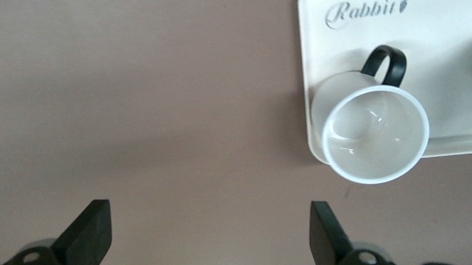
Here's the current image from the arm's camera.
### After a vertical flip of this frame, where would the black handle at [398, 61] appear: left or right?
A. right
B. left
A.

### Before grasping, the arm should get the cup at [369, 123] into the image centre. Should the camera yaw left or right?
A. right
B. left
A.

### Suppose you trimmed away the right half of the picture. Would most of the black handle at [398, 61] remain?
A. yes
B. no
B.

